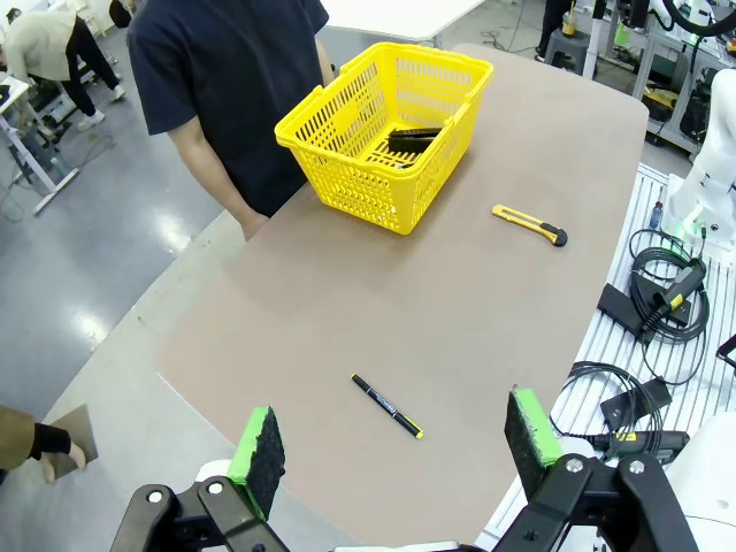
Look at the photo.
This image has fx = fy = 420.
What's the z-distance of the stapler at <413, 140> from the camera in cm?
81.1
What distance separates the spot at pixel <512, 225> from the camera in cm?
71.0
Compared with the spot at pixel <317, 67>, is the spot at pixel <377, 274> farther from the camera? Write 1 for yes and 0 for no.
0
The spot at pixel <459, 146>: more than 40 cm from the lens or not? Write 1 for yes and 0 for no.
1
Is the spot at pixel <542, 273> at less than 30 cm from the camera? Write 1 for yes and 0 for no.
0
At what distance from the camera does the spot at pixel <109, 113> appear in cm?
301.4
